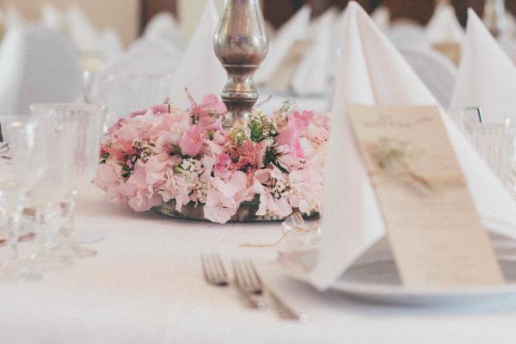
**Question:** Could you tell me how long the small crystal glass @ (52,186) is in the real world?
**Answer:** 0.5 ft

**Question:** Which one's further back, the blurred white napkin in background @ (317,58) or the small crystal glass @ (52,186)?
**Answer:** the blurred white napkin in background

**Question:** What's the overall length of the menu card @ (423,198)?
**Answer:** 0.6 ft

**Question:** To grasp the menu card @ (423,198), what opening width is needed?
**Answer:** 0.3 ft

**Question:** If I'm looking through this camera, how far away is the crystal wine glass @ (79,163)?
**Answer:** 4.8 ft

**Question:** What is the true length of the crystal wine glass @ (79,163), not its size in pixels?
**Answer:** 0.5 ft

